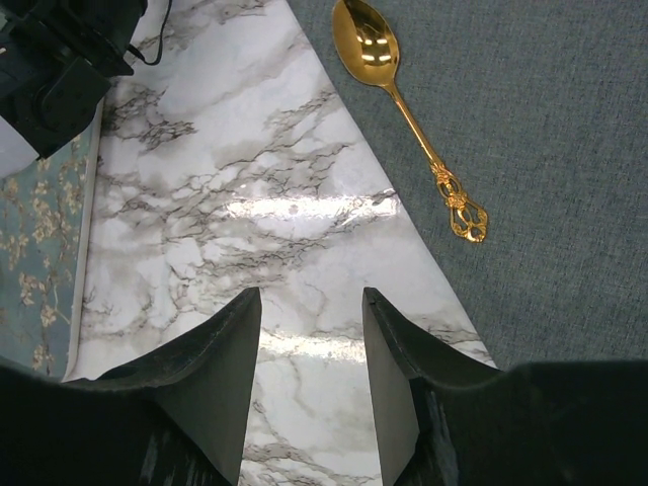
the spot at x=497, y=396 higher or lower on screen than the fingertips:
lower
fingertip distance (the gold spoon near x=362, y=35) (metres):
0.229
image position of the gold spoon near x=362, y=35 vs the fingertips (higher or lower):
higher
